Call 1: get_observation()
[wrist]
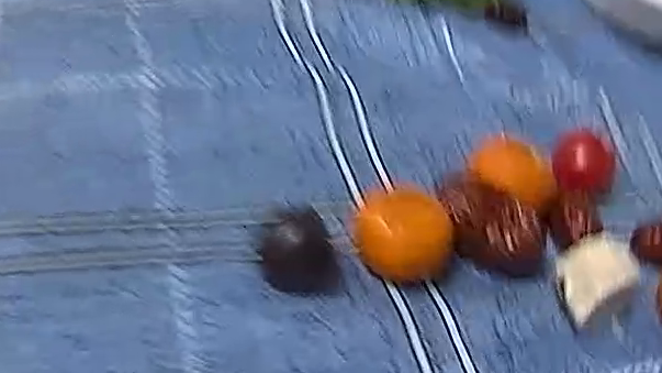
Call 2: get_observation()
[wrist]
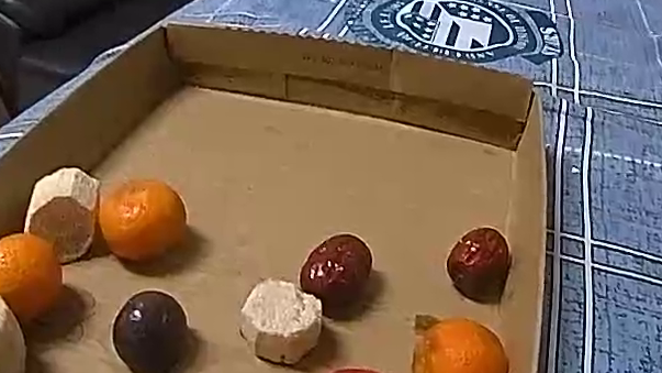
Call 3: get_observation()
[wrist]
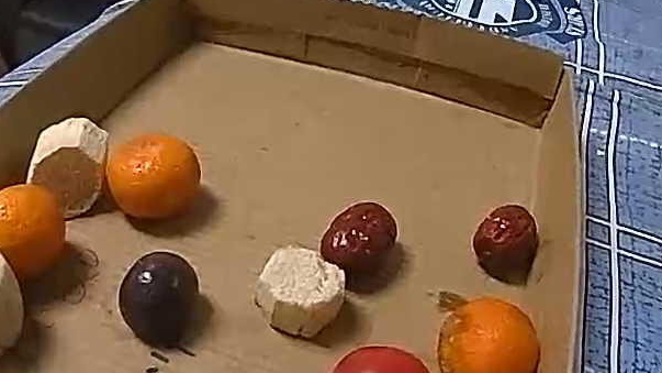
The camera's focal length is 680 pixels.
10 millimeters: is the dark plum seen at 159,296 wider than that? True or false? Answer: True
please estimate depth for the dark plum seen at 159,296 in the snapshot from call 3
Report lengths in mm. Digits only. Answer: 196
